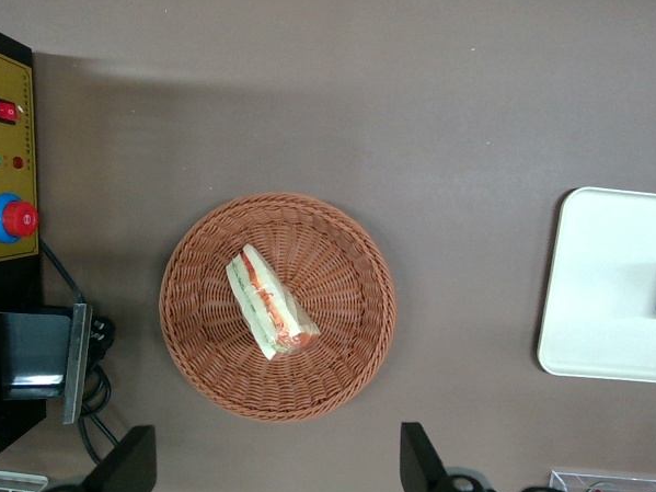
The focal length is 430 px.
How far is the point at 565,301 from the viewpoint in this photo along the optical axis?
23.06 inches

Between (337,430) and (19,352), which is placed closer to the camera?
(19,352)

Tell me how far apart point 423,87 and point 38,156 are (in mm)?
509

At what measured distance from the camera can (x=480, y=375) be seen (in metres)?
0.60

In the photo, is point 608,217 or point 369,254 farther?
point 608,217

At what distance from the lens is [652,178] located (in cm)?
56.7

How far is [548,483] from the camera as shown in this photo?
61.8 centimetres

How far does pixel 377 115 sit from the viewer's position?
0.56 m

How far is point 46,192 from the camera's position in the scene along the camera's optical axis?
56.9 centimetres

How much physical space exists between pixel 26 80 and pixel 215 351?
408 mm

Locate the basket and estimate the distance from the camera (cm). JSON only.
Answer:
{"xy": [347, 363], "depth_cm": 56.8}

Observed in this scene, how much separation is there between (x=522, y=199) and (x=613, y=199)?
12.6 cm

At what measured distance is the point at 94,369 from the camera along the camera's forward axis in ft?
1.93

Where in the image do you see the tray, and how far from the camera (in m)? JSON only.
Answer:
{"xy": [610, 307], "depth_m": 0.587}

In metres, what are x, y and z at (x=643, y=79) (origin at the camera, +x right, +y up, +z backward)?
(0.417, 0.220, -0.554)

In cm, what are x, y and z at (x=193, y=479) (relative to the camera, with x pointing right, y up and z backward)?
(-19.7, -34.2, -61.5)

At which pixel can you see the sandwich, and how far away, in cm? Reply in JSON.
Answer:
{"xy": [268, 305], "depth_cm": 48.7}

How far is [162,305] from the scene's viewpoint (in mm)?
531

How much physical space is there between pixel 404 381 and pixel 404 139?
337 millimetres
